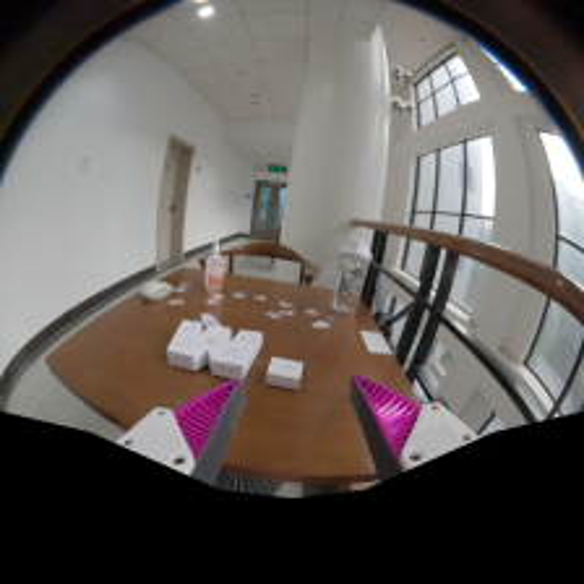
How far from the camera would you say pixel (189, 371) is?
Answer: 0.32 m
Pixel (175, 196) is how far from the camera?
Answer: 3.41 m
please estimate depth for pixel (288, 327)
Answer: 0.52 m
What is the depth value of pixel (290, 102)?
Answer: 3.15 m
